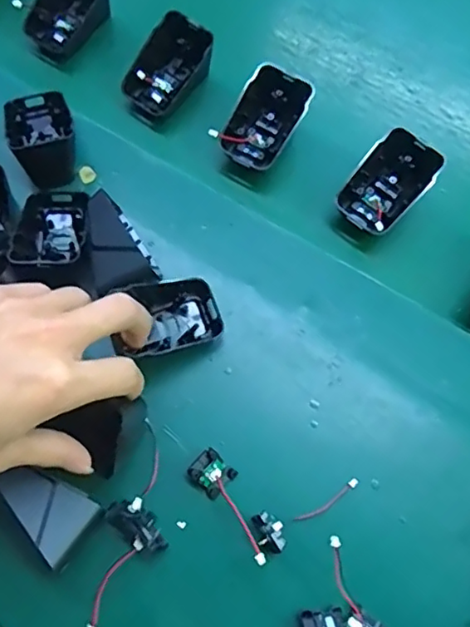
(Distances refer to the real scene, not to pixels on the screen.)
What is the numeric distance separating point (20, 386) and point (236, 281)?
0.181 meters

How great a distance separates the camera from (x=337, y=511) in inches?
13.53

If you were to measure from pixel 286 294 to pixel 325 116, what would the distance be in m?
0.154

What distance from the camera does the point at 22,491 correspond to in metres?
0.299

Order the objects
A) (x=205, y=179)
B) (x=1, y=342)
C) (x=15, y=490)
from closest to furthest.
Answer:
(x=1, y=342)
(x=15, y=490)
(x=205, y=179)

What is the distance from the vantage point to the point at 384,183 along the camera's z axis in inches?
16.22

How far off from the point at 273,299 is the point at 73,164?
16.4cm

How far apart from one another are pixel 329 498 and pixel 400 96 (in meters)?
0.308

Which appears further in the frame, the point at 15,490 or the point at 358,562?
the point at 358,562

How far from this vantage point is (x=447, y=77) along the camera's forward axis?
1.535 feet

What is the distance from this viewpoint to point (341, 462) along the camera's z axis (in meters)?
0.353

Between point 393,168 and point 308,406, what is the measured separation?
0.175 metres

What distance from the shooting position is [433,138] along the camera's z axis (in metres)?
0.449

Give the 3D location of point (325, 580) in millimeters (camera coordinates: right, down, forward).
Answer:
(51, 151, 333)

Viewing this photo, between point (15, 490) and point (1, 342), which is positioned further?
point (15, 490)

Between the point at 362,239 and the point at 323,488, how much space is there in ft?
0.569

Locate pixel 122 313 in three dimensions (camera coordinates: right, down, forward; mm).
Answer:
(-57, 0, 291)

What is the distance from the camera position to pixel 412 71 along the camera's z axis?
18.38 inches

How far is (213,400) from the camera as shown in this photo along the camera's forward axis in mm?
363

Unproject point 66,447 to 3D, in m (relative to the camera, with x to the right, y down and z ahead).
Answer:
(-0.088, 0.070, 0.299)

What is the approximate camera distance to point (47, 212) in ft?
1.265

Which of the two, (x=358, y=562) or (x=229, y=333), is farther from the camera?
(x=229, y=333)

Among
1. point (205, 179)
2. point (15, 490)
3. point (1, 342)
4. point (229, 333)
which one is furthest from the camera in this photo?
point (205, 179)
